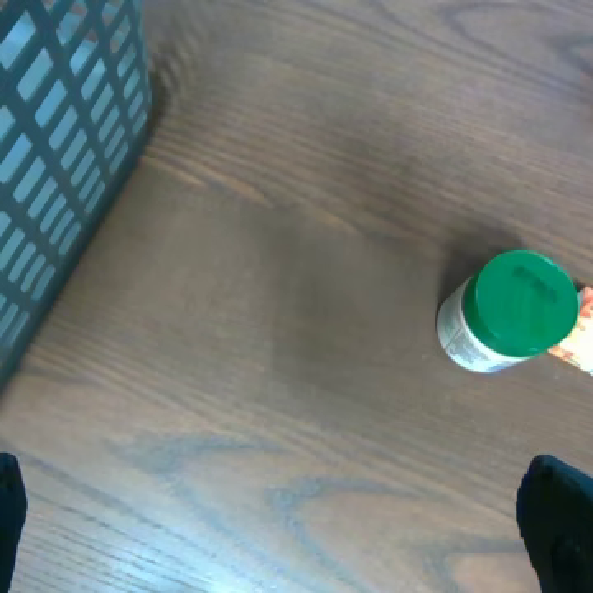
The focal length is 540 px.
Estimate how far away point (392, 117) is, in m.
0.468
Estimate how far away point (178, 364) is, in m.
0.402
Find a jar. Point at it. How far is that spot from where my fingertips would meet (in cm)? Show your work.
Where the fingertips would meet: at (262, 486), depth ≈ 9.5 cm
Jar: at (506, 318), depth ≈ 33.0 cm
Forward = object depth - fingertip depth = 33.0 - 9.5 = 23.5 cm
Right of the fingertips ≈ 14.8 cm
Down from the fingertips ≈ -2.0 cm
Total distance = √(forward² + right² + down²) = √(23.5² + 14.8² + (-2.0)²) = 27.8 cm
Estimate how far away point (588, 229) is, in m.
0.439
